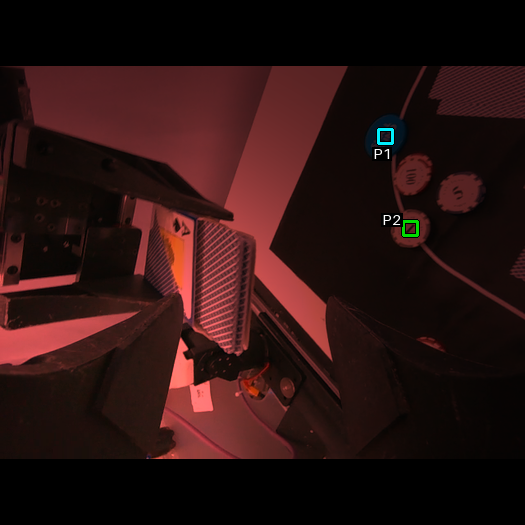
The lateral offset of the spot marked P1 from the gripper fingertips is 148 mm right.
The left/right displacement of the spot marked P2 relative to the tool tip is 160 mm right.
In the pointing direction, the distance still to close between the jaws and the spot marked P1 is 271 mm.
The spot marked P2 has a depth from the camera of 338 mm.
